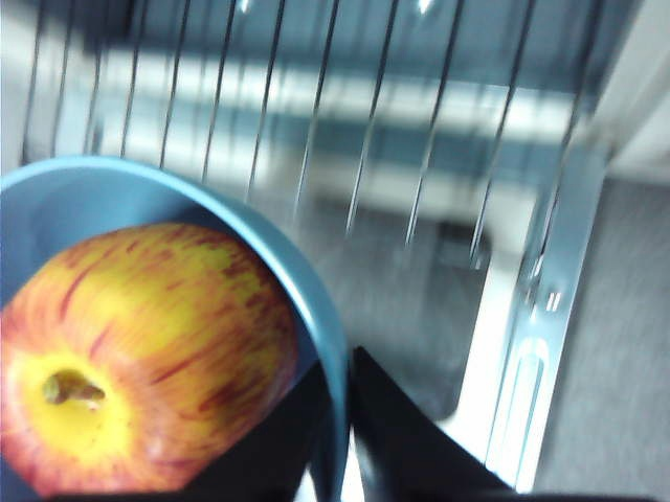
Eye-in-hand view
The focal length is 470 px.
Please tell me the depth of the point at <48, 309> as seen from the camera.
9.6 cm
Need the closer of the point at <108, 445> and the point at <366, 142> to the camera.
the point at <108, 445>
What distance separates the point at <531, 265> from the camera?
21.9 cm
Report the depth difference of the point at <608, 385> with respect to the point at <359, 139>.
-4.1 cm
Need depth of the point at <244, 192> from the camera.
27.5 cm
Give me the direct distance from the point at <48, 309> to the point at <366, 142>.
18.3 cm
